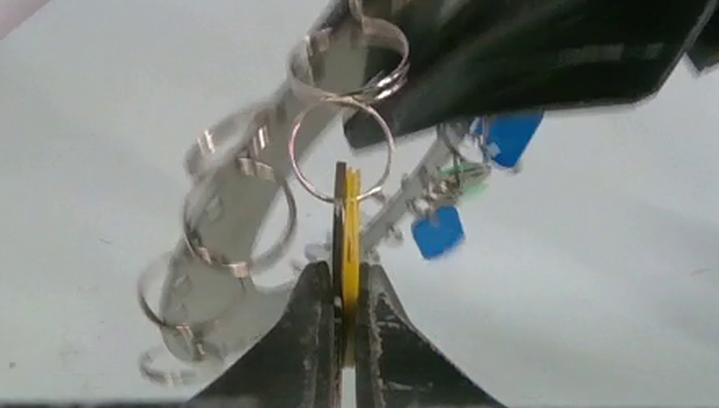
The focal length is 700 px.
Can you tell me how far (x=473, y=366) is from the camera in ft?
1.52

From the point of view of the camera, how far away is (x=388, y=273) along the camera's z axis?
0.50 m

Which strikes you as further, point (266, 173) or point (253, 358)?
point (266, 173)

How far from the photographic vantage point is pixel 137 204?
540 millimetres

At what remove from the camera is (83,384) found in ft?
1.51

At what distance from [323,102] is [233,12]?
21.73 inches

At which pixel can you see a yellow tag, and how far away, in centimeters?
(349, 217), 12.7 centimeters

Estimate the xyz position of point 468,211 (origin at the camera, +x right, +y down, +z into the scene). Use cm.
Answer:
(8.2, 0.5, 53.1)

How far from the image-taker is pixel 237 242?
0.15 meters

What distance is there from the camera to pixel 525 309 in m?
0.49

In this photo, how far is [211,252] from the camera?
0.15 m

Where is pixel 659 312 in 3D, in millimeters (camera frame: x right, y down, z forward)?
(207, 75, 484)

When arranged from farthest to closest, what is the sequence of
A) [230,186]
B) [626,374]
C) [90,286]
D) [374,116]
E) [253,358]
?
[90,286]
[626,374]
[374,116]
[230,186]
[253,358]

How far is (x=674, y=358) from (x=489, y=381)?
0.409 feet

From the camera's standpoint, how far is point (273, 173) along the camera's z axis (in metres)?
0.14

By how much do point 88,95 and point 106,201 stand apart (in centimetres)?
11.9

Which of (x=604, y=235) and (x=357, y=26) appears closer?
(x=357, y=26)

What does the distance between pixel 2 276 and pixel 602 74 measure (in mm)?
467
